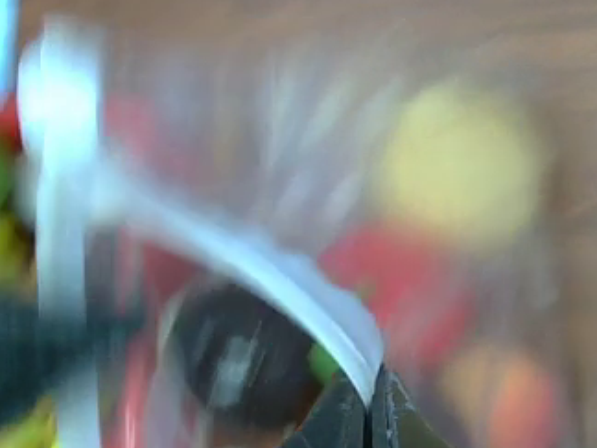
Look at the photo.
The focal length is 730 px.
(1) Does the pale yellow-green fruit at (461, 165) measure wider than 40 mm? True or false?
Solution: true
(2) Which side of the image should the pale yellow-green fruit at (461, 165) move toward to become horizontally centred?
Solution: left
